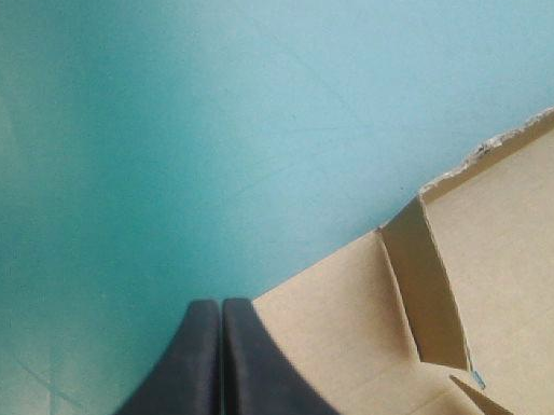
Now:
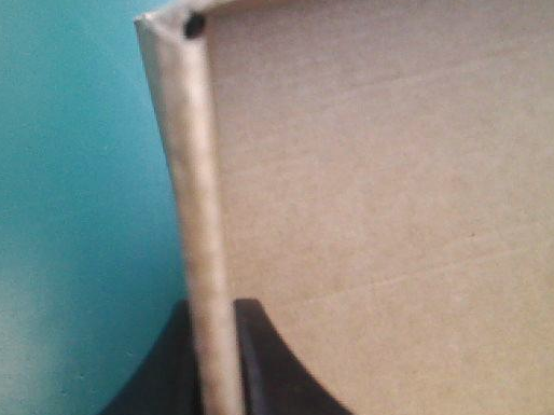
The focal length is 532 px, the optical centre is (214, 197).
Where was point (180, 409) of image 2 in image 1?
on the gripper
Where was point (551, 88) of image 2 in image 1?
out of view
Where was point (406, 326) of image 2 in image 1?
out of view
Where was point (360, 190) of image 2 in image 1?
out of view
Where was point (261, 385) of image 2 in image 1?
on the gripper
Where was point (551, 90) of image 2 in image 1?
out of view
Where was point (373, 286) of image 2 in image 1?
out of view
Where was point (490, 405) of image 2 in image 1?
out of view
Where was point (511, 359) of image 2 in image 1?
out of view
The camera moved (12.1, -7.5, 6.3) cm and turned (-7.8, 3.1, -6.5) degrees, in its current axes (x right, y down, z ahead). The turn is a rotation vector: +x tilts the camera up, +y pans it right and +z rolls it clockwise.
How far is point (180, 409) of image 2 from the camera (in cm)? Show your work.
Match in image 1: it moves with the camera, so can't triangulate
Estimated depth ≈ 7.5 cm
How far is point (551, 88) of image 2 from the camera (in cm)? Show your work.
Match in image 1: out of view, so can't triangulate
Estimated depth ≈ 19.4 cm
